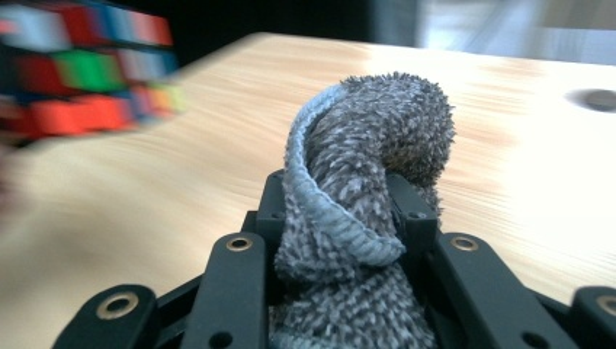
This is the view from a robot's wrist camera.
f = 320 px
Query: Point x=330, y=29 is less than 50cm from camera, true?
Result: No
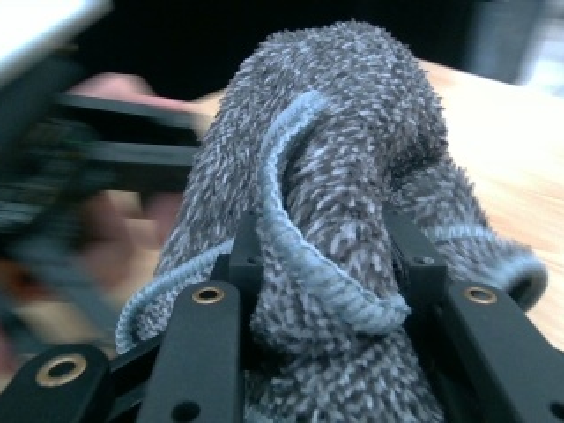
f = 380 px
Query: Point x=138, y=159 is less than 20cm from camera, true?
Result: Yes
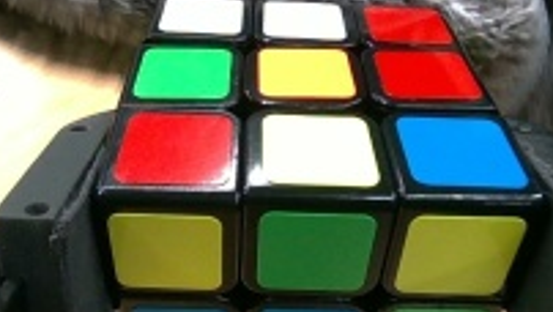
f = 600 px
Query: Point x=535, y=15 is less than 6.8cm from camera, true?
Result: No
